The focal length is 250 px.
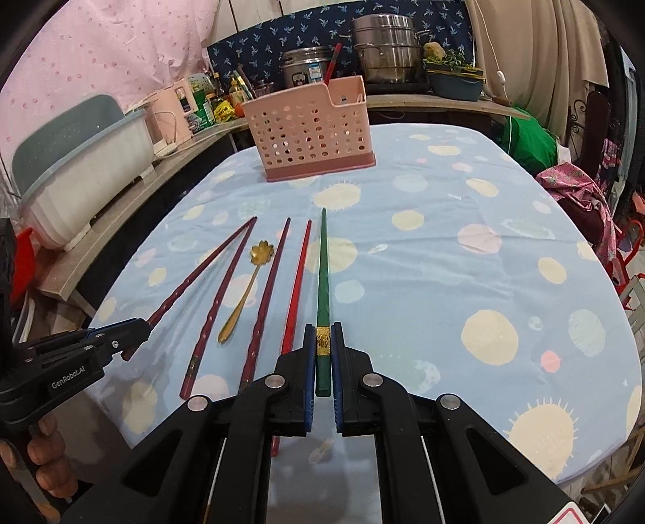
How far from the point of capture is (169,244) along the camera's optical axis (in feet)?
1.097

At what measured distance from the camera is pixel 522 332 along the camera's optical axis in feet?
0.460

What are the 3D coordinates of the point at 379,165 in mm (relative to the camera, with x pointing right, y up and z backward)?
(86, 163, -357)

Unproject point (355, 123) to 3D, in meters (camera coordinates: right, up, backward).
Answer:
(0.046, 0.215, -0.317)

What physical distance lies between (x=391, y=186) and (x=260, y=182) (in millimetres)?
225

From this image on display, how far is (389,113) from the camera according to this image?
2.437 ft

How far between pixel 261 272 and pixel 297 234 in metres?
0.061

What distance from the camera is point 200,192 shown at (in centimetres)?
45.7

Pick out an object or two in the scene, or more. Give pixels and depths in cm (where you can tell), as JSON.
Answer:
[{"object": "green chopstick", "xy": [322, 274]}, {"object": "pink perforated utensil holder", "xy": [311, 128], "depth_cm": 32.3}, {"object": "white tub", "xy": [80, 177]}]

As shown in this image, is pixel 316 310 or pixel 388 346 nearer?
pixel 388 346

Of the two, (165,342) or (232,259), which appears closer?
(165,342)

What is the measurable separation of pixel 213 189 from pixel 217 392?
40.3cm

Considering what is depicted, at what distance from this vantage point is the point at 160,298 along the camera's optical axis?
0.251m

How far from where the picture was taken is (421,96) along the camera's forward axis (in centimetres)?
71.2

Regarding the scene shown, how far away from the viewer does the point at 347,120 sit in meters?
0.312

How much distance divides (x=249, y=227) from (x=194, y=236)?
0.321 feet

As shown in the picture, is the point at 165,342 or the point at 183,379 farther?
the point at 165,342

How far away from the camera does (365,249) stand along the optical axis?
0.236 metres
